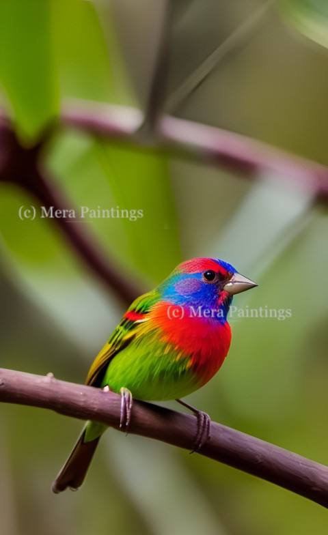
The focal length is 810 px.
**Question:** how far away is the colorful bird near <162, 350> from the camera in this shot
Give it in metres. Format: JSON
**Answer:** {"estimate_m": 0.339}

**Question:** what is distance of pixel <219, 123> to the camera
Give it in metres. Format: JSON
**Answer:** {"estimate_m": 0.372}

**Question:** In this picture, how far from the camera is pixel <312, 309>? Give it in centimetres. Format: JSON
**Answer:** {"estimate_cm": 36.7}

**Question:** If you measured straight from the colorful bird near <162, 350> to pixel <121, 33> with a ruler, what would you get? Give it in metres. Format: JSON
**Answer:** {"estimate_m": 0.146}

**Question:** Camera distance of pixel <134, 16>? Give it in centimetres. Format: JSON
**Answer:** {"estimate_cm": 36.5}

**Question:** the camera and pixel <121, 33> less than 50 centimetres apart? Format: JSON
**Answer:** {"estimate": true}

